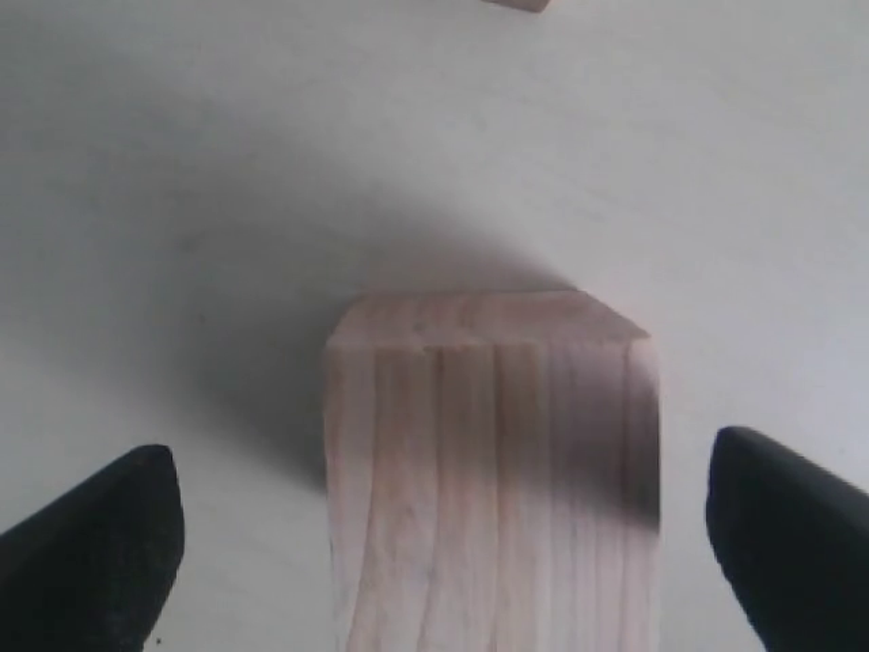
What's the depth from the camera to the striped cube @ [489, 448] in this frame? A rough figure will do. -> 0.12 metres
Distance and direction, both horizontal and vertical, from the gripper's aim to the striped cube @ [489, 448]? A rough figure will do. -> 0.01 metres to the right / 0.01 metres up
